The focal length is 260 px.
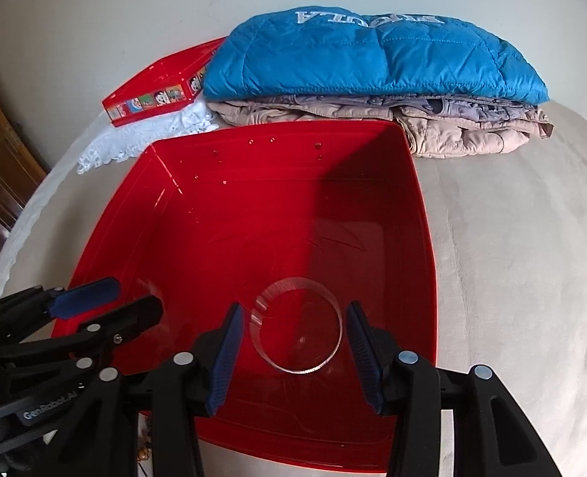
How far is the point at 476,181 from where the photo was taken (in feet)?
0.738

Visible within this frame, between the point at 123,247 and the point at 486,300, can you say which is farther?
the point at 123,247

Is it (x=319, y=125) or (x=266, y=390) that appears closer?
(x=266, y=390)

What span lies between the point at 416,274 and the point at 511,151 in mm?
268

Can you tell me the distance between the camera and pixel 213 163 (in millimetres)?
260

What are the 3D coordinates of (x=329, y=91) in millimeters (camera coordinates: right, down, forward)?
(42, -172, 273)

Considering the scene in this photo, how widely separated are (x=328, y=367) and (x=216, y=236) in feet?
0.498

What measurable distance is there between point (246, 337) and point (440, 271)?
157mm

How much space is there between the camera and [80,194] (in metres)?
0.350

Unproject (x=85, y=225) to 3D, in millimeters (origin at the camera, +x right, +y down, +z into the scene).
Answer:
(-303, -19, 295)

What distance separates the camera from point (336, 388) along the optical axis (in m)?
0.152

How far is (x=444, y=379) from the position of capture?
0.221 ft

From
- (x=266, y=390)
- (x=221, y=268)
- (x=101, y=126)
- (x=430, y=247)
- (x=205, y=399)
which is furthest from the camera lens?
(x=101, y=126)

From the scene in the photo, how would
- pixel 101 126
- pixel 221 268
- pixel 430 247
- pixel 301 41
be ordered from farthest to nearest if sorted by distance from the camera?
pixel 101 126 → pixel 301 41 → pixel 221 268 → pixel 430 247

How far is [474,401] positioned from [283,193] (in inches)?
9.10

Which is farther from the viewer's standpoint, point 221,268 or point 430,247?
point 221,268

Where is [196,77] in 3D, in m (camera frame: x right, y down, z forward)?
(-0.166, -0.277, 0.370)

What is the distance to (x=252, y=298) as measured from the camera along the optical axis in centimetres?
19.9

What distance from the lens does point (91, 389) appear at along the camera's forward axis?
0.053 meters

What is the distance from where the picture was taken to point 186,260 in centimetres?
23.0

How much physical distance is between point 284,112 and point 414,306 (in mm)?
277

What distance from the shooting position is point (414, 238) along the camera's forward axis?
151 millimetres

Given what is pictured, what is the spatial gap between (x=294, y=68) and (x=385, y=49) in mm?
112
